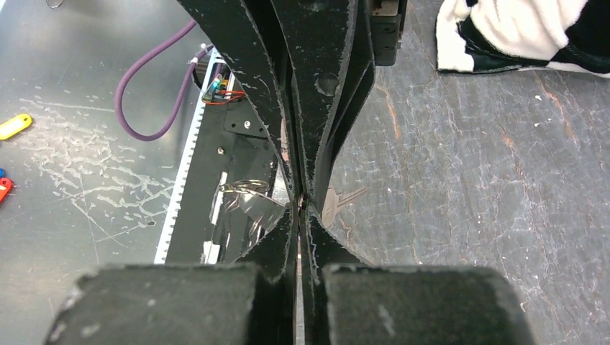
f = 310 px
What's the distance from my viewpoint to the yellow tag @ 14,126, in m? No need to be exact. 0.43m.
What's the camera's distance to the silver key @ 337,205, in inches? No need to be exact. 17in.
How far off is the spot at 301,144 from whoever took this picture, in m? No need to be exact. 0.13m.
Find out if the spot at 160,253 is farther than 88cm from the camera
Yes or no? No.
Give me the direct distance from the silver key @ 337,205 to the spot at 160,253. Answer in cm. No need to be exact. 24cm.
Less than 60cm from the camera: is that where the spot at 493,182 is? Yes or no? Yes.
